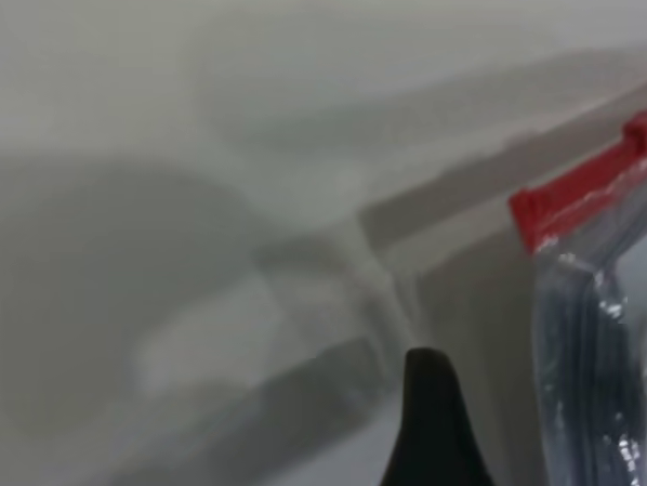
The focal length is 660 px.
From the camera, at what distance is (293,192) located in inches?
5.91

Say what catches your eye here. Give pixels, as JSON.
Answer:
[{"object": "red zipper", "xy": [581, 188]}]

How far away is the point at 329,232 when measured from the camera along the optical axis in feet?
0.506

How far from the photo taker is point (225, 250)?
0.462ft

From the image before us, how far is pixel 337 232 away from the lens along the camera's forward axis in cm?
15.5

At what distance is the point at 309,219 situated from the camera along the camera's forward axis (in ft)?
0.498
